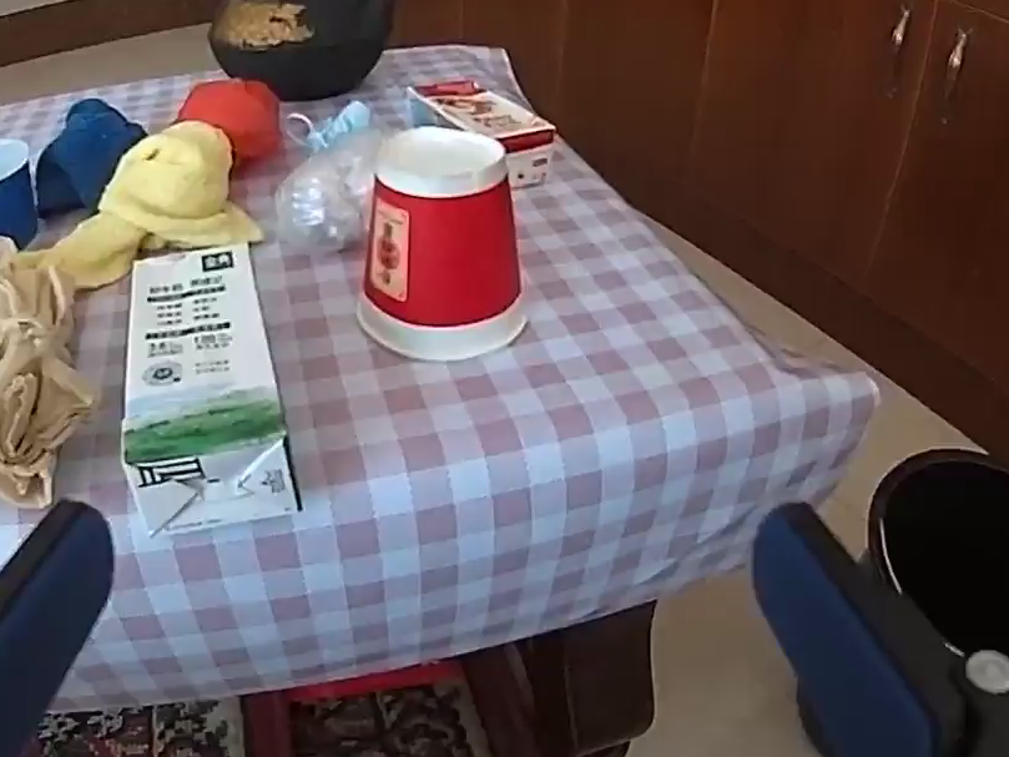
Q: In a depth visualization where nearer surfaces are drawn brighter, which would appear brighter, the red paper cup or the iron teapot?
A: the red paper cup
Q: Suppose a haze effect is added that grows stronger toward the bottom of the picture; which of the red paper cup or the iron teapot looks hazier?
A: the red paper cup
Q: With equal real widths, which would appear narrower in the image: the iron teapot or the red paper cup?
A: the iron teapot
Q: If the photo is cropped starting at the upper edge, would the red paper cup be removed before the iron teapot?
A: no
Q: If this photo were flipped left-to-right, on which side would the iron teapot appear, left or right?
A: right
